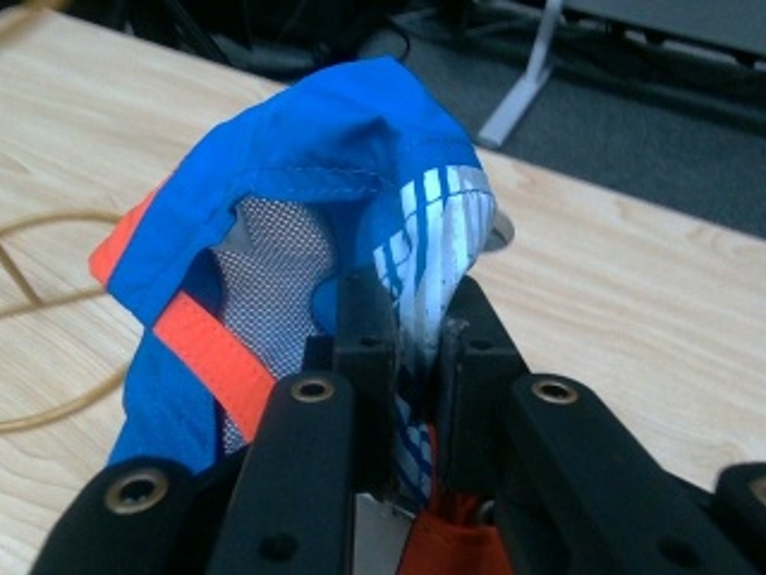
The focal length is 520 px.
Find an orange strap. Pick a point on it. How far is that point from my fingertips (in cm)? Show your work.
Where the fingertips would meet: pixel (392, 317), depth ≈ 11.2 cm
Orange strap: pixel (230, 370), depth ≈ 9.9 cm
Forward = object depth - fingertip depth = 9.9 - 11.2 = -1.3 cm
Right of the fingertips ≈ -3.2 cm
Down from the fingertips ≈ 0.9 cm
Total distance = sqrt(forward^2 + right^2 + down^2) = sqrt((-1.3)^2 + (-3.2)^2 + 0.9^2) = 3.6 cm
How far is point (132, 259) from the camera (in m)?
0.12
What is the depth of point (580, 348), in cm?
30.2
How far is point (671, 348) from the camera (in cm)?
30.3
